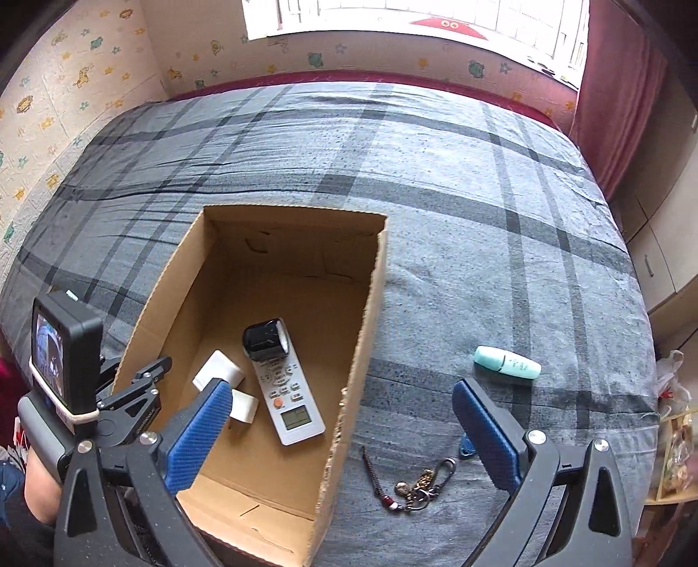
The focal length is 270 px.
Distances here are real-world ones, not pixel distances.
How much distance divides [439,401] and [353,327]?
0.426 feet

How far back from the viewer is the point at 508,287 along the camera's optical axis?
0.327 meters

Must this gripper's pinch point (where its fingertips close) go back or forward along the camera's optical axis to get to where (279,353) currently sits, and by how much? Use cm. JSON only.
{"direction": "forward", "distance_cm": 12.6}

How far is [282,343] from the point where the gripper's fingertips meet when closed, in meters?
0.139

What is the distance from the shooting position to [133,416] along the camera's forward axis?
15.5 cm

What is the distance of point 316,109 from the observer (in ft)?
1.888

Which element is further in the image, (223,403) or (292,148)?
(292,148)

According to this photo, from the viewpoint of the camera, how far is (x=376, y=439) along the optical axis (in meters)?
0.252

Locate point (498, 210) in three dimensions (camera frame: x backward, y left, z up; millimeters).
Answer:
(-392, -267, 162)

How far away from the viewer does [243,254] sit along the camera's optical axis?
13.32 inches

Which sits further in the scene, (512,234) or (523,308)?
(512,234)

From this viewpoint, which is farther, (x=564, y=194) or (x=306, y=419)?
(x=564, y=194)

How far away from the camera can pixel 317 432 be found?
24.5cm

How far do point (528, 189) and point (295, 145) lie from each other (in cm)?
50.5

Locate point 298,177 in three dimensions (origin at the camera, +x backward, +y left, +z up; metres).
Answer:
(-0.448, 0.083, 0.229)

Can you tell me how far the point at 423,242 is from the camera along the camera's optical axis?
1.202 feet

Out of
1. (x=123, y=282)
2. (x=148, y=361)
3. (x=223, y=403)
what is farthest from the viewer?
(x=123, y=282)

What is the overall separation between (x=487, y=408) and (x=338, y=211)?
0.214 meters

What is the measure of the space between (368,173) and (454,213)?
16.7cm

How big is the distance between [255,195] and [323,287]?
23.9 centimetres

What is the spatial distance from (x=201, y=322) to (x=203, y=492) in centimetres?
20.6

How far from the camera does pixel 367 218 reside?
24.5cm

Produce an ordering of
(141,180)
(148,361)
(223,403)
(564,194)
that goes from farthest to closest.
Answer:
(141,180), (564,194), (148,361), (223,403)

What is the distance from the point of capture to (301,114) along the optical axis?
0.571 m

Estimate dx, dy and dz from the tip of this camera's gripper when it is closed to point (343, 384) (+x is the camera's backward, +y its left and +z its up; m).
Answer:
(-0.151, 0.001, -0.051)

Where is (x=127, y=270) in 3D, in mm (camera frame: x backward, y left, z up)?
(-379, 403, 61)

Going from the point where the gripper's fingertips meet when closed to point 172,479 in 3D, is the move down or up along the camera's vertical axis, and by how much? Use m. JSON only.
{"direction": "down", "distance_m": 0.017}
